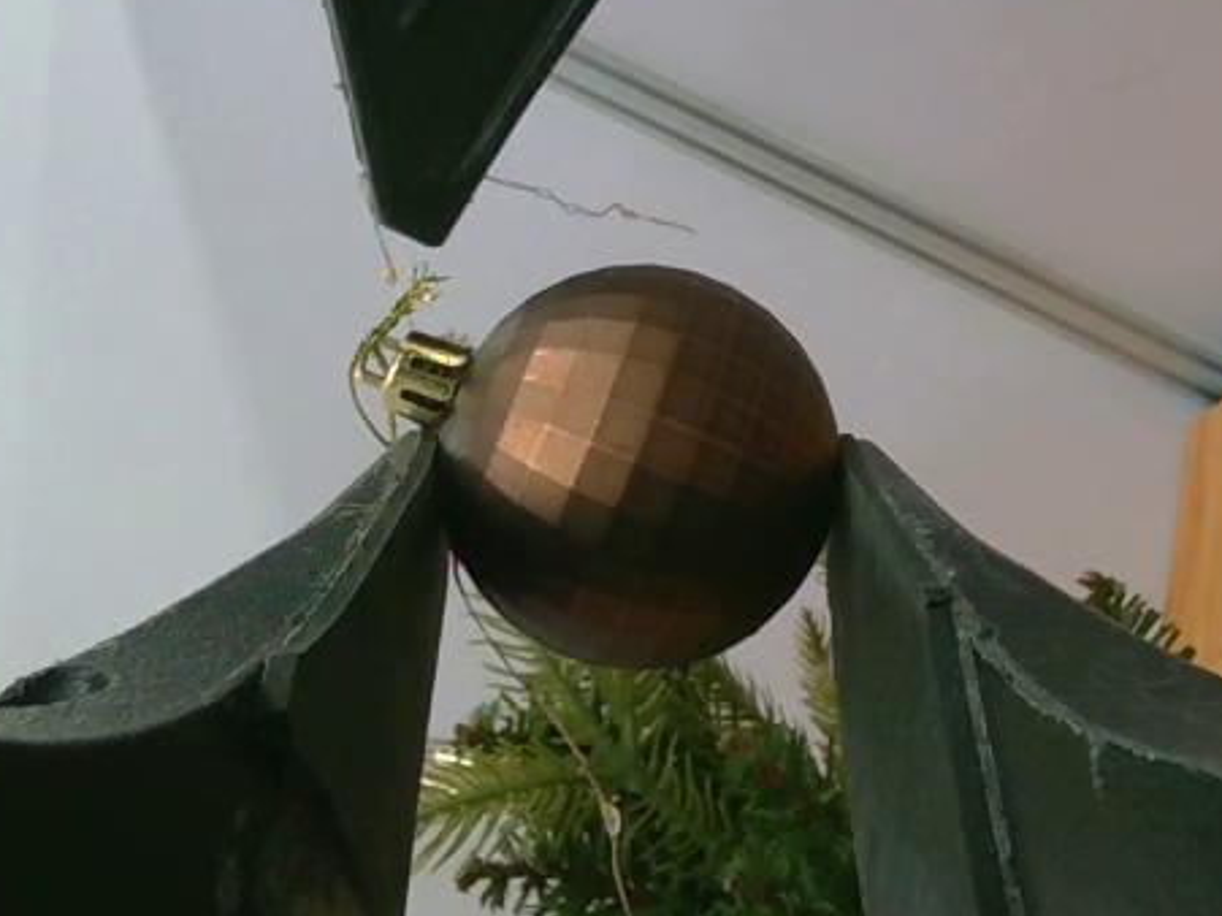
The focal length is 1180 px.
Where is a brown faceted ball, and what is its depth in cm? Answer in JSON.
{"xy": [638, 432], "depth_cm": 11.9}
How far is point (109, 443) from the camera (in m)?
0.652
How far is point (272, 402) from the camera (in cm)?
68.6
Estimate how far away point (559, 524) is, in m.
0.118
